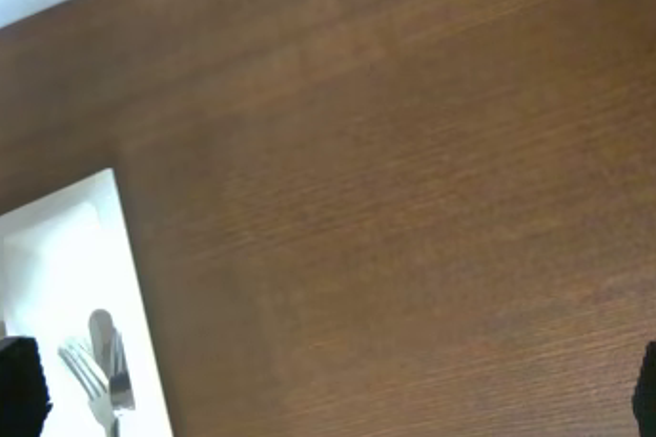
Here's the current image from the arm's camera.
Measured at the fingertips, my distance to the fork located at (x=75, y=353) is 377 mm.
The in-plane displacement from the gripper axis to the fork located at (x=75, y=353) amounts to 175 mm left and 229 mm down.
